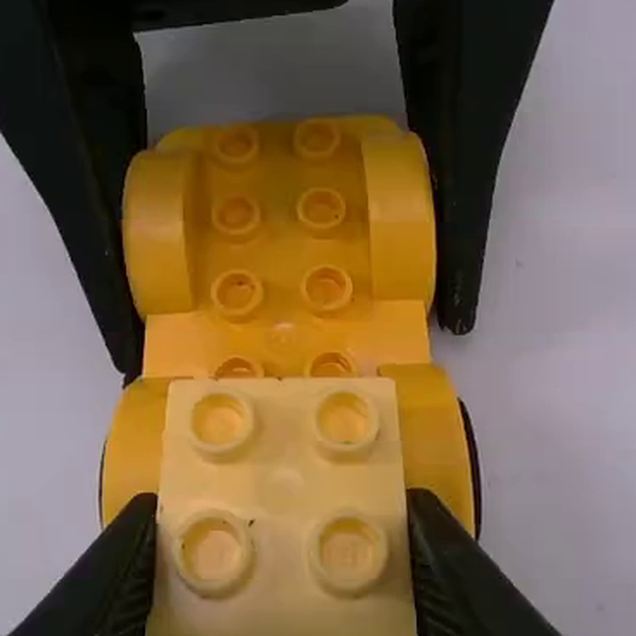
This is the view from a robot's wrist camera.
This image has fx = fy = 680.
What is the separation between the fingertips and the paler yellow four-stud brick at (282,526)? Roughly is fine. 0.01 meters.
